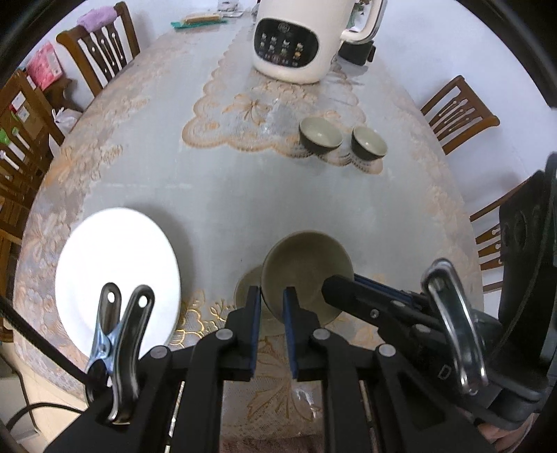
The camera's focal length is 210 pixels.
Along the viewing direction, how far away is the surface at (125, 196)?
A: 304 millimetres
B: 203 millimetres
B
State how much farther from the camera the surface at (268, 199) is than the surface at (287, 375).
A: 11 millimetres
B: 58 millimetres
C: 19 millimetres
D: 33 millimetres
B
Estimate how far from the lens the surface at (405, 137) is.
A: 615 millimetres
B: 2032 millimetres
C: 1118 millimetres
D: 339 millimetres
D
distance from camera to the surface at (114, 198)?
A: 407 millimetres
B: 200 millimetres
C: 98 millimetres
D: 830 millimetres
B
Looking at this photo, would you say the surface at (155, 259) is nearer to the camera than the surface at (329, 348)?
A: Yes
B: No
B
